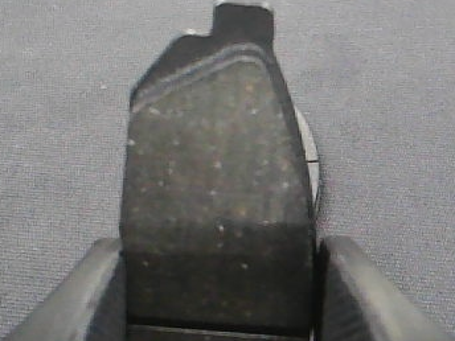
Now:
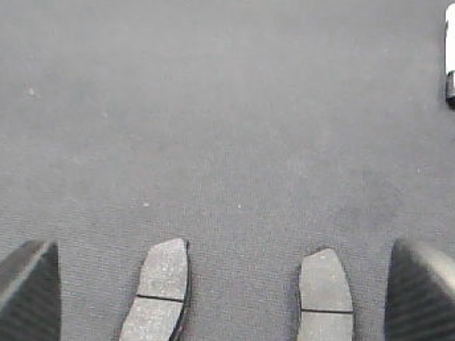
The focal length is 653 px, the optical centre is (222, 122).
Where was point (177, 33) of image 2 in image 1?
out of view
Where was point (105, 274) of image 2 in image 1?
[65, 153]
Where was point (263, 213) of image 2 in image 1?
hidden
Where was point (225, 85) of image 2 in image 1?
out of view
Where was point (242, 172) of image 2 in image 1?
hidden
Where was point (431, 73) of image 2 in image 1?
out of view
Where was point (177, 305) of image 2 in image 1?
hidden
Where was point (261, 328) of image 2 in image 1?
hidden
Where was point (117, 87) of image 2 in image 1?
out of view
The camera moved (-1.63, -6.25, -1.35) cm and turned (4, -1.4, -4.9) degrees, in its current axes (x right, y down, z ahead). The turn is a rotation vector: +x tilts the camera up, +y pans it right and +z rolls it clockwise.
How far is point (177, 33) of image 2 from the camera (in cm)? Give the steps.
In image 1: out of view, so can't triangulate
Estimated depth: about 65.5 cm
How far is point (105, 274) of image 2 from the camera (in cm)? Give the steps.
In image 1: (65, 153)
Lens distortion: small
With the camera's turn undone = (65, 153) rotated by (-4, 1.4, 4.9) degrees = (77, 186)
Shift in y = 186 - 274 = -88 px
Pixels from centre = 186 - 122 = 64 px
Depth = (focal length * move down - pixels from centre * move ahead) / shift = (653 * (-6.25) - 64 * (-1.35)) / (-88) = (-4081.25 - (-86.4)) / (-88) = -3994.85 / (-88) = 45.4 cm
